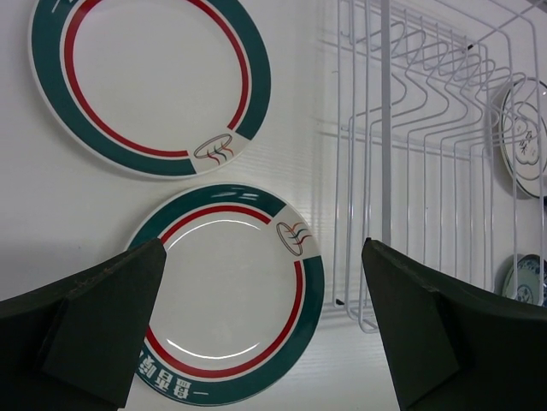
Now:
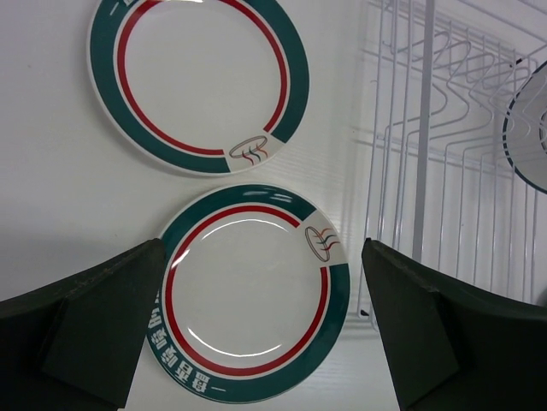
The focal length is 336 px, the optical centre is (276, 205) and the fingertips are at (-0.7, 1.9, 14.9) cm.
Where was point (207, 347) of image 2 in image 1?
[185, 353]
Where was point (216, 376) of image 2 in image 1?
[197, 380]
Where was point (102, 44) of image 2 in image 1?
[45, 45]
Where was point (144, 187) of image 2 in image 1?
[106, 194]
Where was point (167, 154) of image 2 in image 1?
[127, 159]
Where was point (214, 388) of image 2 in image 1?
[197, 392]
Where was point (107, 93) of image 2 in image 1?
[55, 96]
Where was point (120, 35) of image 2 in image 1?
[66, 34]
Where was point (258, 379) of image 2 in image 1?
[240, 379]
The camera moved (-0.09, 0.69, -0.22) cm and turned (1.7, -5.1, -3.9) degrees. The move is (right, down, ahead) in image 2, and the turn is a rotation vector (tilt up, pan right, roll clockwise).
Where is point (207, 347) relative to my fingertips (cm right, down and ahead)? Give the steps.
In image 1: (185, 353)
Lens distortion: small
Corrected for the turn = (185, 353) rotated by (-1.7, 5.1, 3.9) degrees = (205, 356)
Disparity in y = 356 - 347 = 9 px, too small to triangulate
Depth ~ 30.4 cm
Right of the camera = (x - centre x) * depth / focal length = (207 - 276) * 30.4 / 336 = -6.2 cm
Down from the camera = (y - centre y) * depth / focal length = (347 - 205) * 30.4 / 336 = 12.8 cm
Offset = (right, down, depth) - fingertips = (-6.2, 12.8, 30.4) - (-0.7, 1.9, 14.9) = (-5.5, 10.9, 15.5) cm
Between the fingers? no
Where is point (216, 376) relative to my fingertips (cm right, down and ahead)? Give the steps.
In image 1: (197, 380)
Lens distortion: small
Corrected for the turn = (197, 380) rotated by (-1.7, 5.1, 3.9) degrees = (215, 385)
Disparity in y = 385 - 376 = 9 px, too small to triangulate
Depth ~ 29.6 cm
Right of the camera = (x - centre x) * depth / focal length = (216 - 276) * 29.6 / 336 = -5.3 cm
Down from the camera = (y - centre y) * depth / focal length = (376 - 205) * 29.6 / 336 = 15.1 cm
Offset = (right, down, depth) - fingertips = (-5.3, 15.1, 29.6) - (-0.7, 1.9, 14.9) = (-4.6, 13.2, 14.7) cm
Between the fingers? no
